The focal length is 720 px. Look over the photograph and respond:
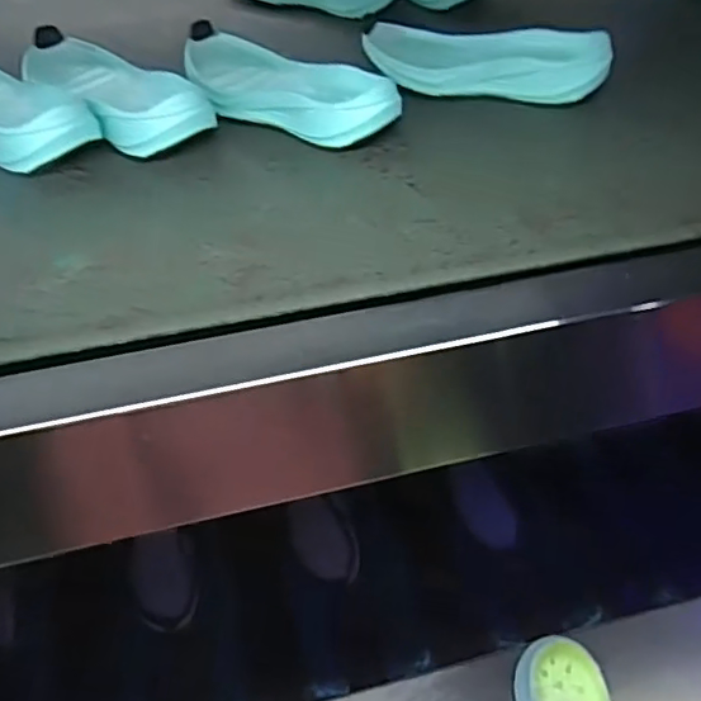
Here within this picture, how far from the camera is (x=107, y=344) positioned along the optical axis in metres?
0.39

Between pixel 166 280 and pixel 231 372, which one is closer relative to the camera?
pixel 231 372

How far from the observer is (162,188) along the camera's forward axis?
1.672 ft

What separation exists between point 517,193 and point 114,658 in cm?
61.4

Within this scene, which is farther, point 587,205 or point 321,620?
point 321,620

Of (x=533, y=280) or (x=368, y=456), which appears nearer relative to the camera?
(x=533, y=280)

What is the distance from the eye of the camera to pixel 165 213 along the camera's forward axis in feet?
1.58

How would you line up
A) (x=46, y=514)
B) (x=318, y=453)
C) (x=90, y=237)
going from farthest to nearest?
(x=318, y=453) > (x=46, y=514) > (x=90, y=237)

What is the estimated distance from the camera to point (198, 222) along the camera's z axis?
1.549ft

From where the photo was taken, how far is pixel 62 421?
338 millimetres

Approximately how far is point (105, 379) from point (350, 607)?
1.631ft

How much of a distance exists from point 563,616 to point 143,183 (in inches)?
22.92

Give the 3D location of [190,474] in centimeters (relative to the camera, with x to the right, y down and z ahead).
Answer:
(-17.2, 13.6, 77.3)

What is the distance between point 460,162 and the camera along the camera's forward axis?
522mm

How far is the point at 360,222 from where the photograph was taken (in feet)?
1.54

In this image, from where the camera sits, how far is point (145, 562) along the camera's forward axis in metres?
0.76

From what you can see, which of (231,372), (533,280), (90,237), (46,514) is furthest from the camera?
(46,514)

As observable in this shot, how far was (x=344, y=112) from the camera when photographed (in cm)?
52.9

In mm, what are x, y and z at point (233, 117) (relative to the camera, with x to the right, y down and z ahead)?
(-87, -173, 573)

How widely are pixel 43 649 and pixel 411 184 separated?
61.1 centimetres

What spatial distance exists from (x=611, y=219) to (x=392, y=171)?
15.3 centimetres

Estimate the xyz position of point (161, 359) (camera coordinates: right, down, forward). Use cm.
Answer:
(-9.5, 0.6, 36.7)

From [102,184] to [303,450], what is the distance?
0.39 metres
